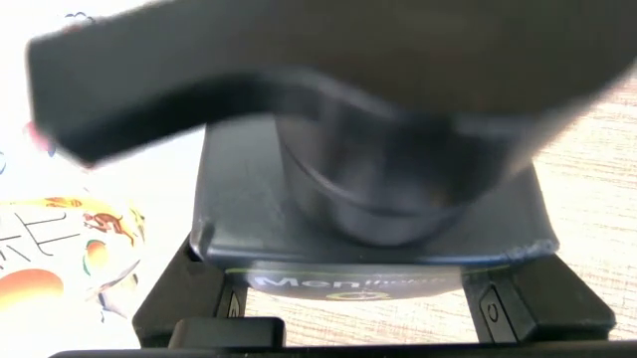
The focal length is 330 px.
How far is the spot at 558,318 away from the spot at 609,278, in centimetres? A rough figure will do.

approx. 16 cm

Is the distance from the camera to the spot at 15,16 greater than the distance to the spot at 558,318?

yes

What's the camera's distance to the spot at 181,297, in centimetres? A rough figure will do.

approx. 8 cm

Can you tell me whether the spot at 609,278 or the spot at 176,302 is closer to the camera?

the spot at 176,302

